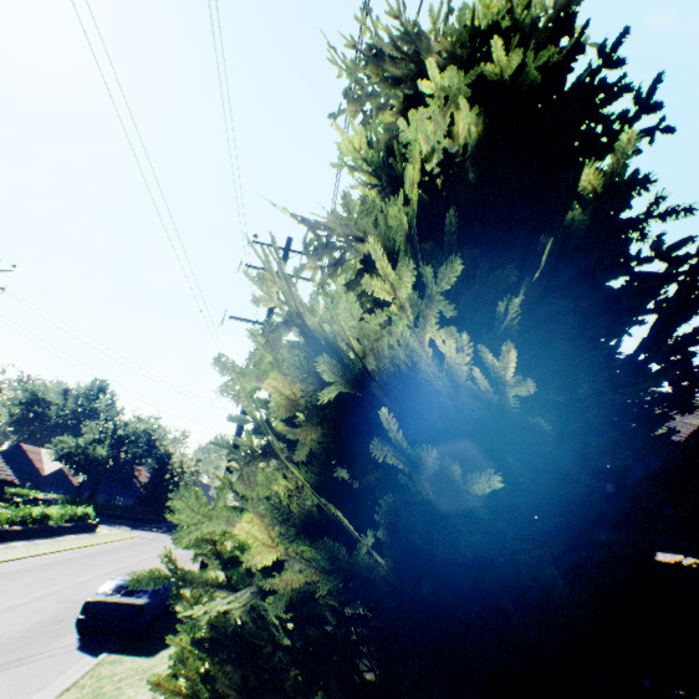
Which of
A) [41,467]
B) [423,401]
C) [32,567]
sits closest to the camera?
[423,401]

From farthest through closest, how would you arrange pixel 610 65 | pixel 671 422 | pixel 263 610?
pixel 671 422 → pixel 610 65 → pixel 263 610

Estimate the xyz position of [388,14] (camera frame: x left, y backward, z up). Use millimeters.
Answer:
(-290, -2972, 2406)

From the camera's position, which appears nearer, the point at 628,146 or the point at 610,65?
the point at 628,146

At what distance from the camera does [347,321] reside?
1826 mm

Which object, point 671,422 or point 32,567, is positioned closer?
point 671,422

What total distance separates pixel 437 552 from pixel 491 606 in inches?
11.8

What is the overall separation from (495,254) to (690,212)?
122 cm

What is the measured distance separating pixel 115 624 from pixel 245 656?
12.9 m

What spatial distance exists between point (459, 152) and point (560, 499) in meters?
2.16

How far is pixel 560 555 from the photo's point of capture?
1448 mm

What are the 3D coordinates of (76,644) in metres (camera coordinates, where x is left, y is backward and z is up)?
(7.65, -11.10, -8.33)

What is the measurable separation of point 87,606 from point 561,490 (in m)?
14.8

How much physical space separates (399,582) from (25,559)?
27941mm

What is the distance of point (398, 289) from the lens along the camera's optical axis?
57.2 inches

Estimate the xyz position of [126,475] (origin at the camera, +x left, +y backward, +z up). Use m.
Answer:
(28.53, -51.44, -16.32)

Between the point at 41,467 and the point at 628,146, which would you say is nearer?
the point at 628,146

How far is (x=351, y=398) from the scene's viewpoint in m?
1.91

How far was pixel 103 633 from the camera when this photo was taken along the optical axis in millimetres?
11229

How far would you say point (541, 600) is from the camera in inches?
42.6

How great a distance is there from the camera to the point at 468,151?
2.66 m

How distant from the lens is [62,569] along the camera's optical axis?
19.9 m

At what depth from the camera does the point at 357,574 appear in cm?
122
